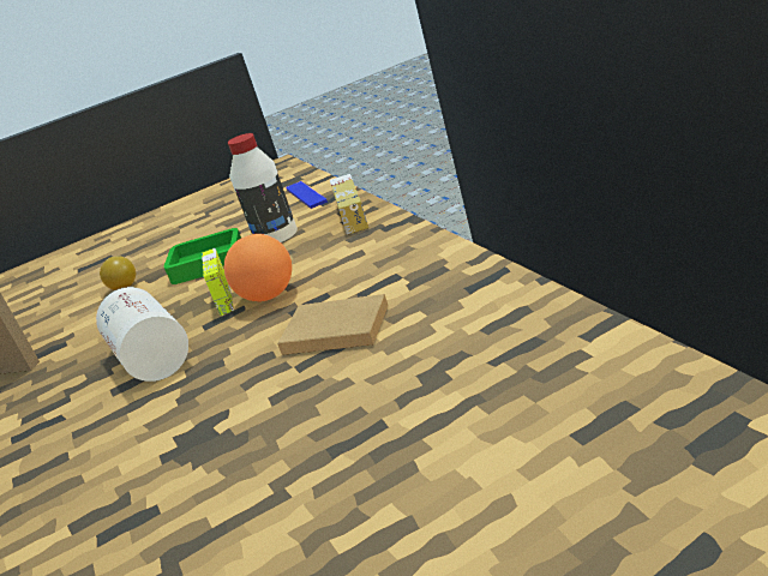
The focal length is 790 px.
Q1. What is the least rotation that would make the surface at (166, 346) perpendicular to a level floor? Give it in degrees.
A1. 0

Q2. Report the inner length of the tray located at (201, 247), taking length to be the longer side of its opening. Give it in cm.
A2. 7

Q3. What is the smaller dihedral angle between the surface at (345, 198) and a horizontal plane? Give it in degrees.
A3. 0

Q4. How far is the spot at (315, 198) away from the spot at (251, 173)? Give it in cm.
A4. 14

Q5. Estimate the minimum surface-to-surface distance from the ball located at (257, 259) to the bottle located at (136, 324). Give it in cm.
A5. 6

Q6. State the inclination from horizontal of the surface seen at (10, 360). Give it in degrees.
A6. 90

